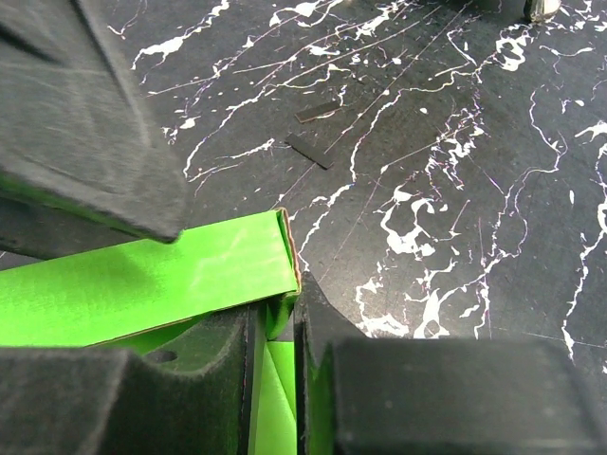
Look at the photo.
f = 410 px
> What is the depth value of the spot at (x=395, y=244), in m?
~0.208m
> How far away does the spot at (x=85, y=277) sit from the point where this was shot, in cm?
~9.6cm
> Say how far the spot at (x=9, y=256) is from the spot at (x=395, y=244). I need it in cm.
~17.7cm
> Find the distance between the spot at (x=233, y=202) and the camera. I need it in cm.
~20.7cm
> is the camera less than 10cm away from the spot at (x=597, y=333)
No
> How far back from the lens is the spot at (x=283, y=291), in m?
~0.102m
